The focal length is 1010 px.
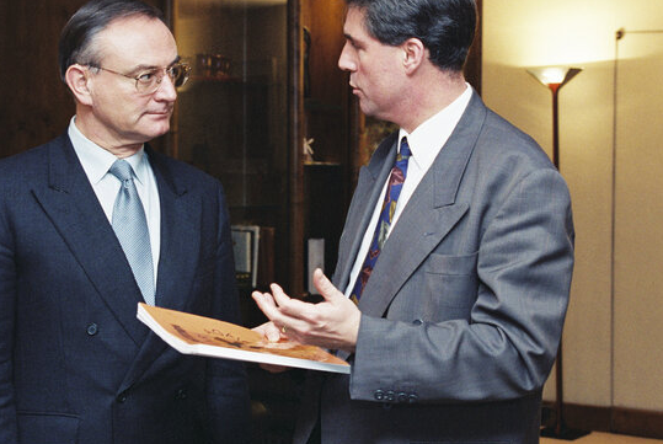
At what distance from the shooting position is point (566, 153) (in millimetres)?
6520

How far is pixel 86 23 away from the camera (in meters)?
2.02

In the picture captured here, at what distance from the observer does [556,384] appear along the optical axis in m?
6.46

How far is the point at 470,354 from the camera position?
1.62 m

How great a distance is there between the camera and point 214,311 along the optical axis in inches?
86.0

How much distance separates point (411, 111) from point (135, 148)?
1.96ft

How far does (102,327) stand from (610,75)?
508 cm

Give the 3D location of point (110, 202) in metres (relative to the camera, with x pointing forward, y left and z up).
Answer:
(2.05, 0.45, 0.04)

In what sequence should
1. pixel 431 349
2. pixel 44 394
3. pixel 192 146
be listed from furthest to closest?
1. pixel 192 146
2. pixel 44 394
3. pixel 431 349

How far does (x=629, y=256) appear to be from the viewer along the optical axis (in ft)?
20.8

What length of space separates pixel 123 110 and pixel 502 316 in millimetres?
874

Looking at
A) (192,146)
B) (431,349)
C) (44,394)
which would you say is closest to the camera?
(431,349)

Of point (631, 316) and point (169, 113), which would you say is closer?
point (169, 113)

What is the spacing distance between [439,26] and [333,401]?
72 centimetres

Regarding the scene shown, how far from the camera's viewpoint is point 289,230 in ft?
19.8

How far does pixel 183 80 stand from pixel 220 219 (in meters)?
0.33

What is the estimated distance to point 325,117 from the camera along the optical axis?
6453 millimetres

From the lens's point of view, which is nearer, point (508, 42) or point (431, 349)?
point (431, 349)

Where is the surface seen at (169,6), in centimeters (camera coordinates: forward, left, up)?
(547, 89, 117)

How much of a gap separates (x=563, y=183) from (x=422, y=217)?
248 millimetres

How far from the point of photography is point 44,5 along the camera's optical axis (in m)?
5.11

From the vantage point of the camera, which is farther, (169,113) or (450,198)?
(169,113)

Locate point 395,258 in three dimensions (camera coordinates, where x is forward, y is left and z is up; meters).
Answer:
(1.78, -0.11, -0.07)
